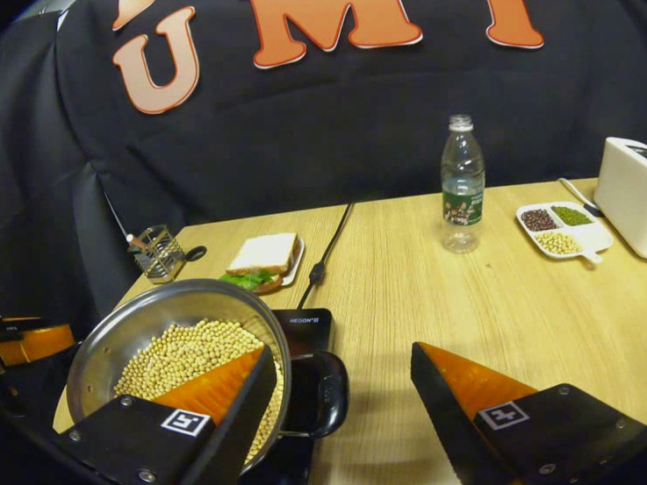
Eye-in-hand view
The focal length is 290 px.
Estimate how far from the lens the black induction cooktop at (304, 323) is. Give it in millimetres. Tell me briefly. Looks like 297 millimeters.
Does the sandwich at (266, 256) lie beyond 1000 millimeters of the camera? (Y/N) N
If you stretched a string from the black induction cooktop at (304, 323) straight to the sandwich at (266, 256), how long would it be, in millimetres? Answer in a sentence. It's about 180 millimeters.
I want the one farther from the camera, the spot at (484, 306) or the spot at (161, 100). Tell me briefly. The spot at (161, 100), I'd say.
